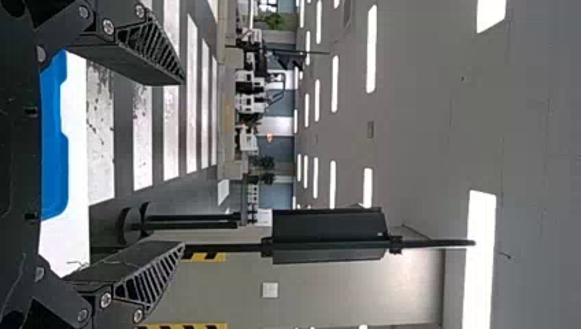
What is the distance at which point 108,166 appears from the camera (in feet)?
6.86

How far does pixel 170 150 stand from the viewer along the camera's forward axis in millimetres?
3407

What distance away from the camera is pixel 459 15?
2.42 meters

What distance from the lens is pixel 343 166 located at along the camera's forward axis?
6094 mm

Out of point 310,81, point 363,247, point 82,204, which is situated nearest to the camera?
point 82,204

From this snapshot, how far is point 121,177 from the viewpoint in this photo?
2.27 m

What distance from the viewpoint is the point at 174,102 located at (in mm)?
3530

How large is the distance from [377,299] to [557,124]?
182.2 centimetres

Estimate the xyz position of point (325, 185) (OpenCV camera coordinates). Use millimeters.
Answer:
(866, 563, 7455)

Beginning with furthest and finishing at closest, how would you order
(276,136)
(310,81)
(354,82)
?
(276,136) → (310,81) → (354,82)

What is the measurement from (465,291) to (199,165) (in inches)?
154.92

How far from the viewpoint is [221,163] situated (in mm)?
6797

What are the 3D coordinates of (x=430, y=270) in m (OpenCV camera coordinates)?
(1.228, 0.944, 2.584)

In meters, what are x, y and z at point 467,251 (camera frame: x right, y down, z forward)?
(1.368, 0.683, 2.273)

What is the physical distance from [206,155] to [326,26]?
481.5 centimetres

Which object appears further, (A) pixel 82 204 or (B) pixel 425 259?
(B) pixel 425 259

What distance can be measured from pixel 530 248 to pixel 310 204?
24.051ft

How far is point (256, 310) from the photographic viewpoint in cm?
245.0

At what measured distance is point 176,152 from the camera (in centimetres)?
359.7

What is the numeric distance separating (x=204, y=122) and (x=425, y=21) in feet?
12.09

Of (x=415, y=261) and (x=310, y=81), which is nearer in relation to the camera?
(x=415, y=261)

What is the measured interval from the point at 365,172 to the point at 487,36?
2.81 m

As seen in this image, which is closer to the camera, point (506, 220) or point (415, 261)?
point (506, 220)
